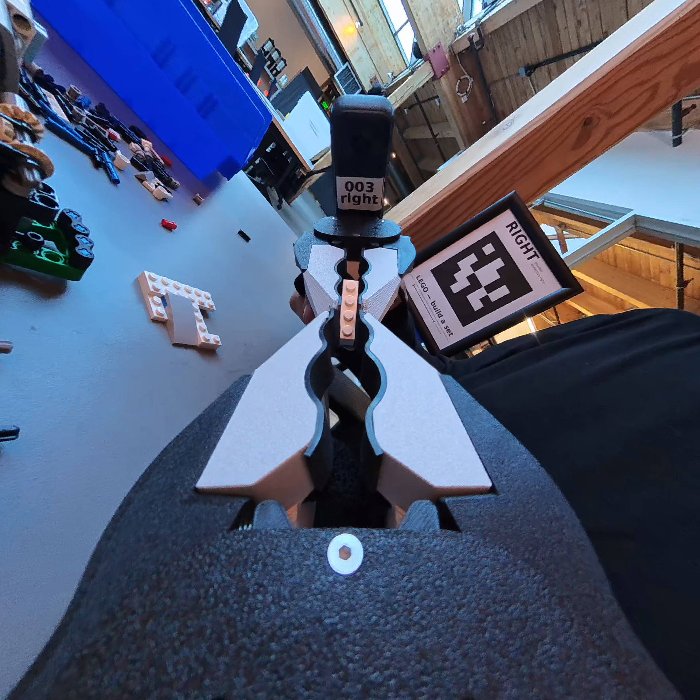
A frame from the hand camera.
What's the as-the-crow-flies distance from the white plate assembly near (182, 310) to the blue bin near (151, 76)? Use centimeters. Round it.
27
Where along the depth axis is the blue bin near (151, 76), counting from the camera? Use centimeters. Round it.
28
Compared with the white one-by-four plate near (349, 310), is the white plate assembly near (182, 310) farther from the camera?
yes
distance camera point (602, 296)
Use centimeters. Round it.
490
